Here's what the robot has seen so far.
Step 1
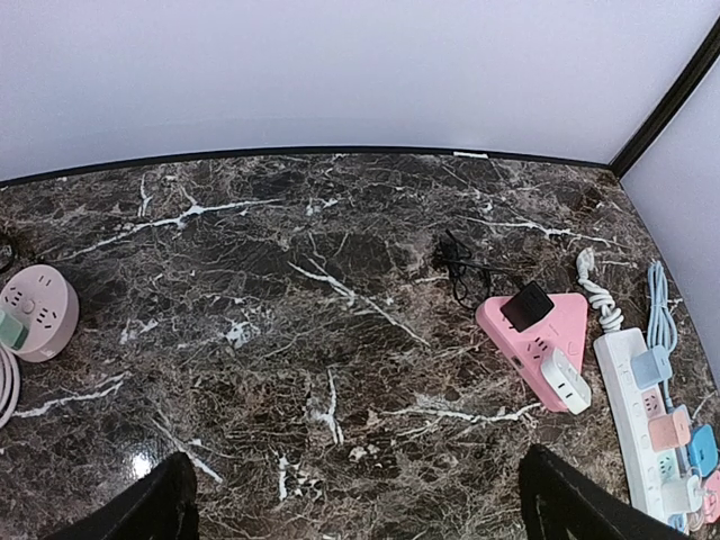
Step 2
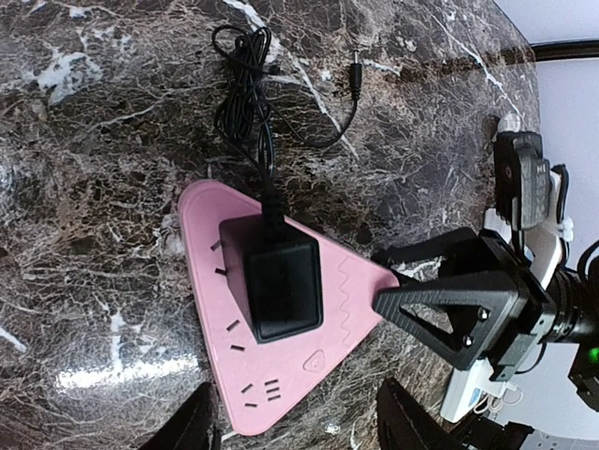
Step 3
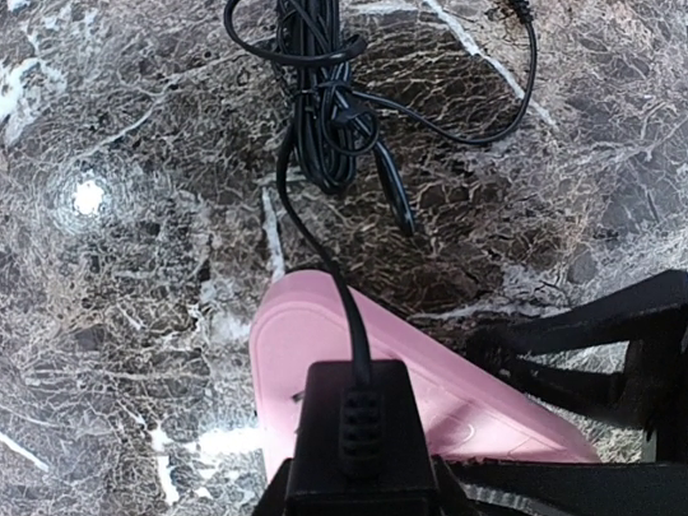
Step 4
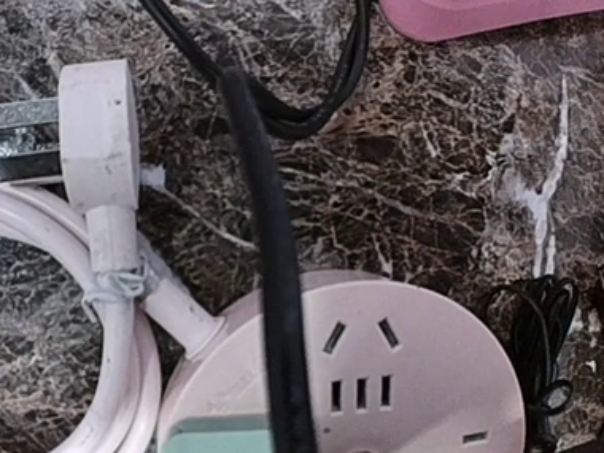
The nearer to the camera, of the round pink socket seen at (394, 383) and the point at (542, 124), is the round pink socket seen at (394, 383).
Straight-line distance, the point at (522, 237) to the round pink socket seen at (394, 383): 7.4 centimetres.
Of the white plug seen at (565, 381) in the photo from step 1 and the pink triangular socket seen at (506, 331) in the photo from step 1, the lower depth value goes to the white plug.
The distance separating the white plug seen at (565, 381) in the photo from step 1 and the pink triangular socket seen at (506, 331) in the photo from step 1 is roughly 8.6 centimetres.
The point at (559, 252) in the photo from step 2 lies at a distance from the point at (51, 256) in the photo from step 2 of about 28.2 centimetres.
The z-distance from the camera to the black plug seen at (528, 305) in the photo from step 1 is 34.4 centimetres.
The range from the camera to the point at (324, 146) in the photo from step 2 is 20.3 centimetres.
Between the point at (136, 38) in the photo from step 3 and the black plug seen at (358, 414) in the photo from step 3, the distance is 12.4 centimetres.
